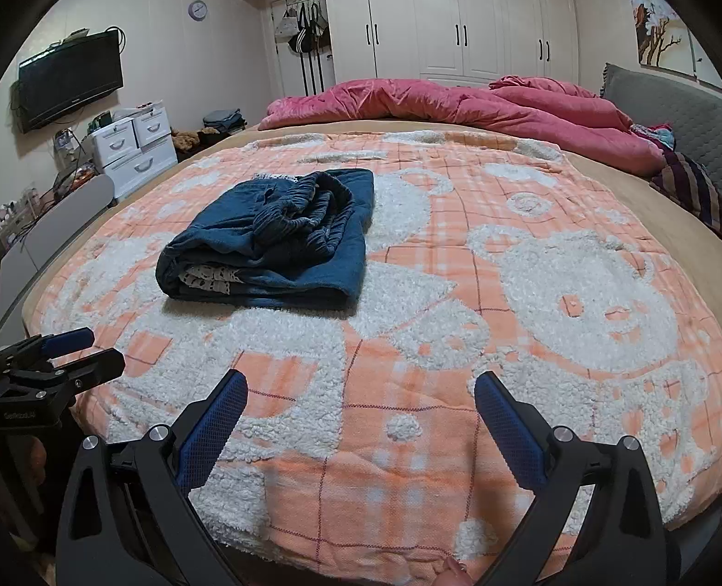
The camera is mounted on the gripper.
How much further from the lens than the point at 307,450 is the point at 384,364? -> 3.3 centimeters
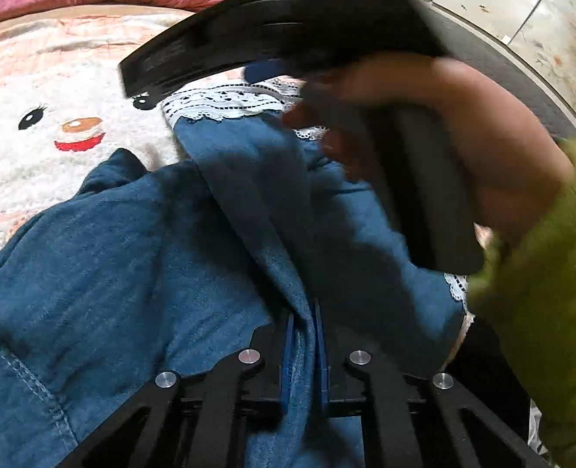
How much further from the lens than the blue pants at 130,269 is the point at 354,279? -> 6.0 centimeters
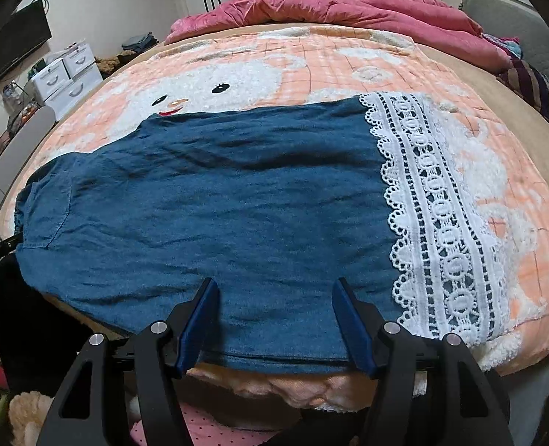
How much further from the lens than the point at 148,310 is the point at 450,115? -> 8.5 centimeters
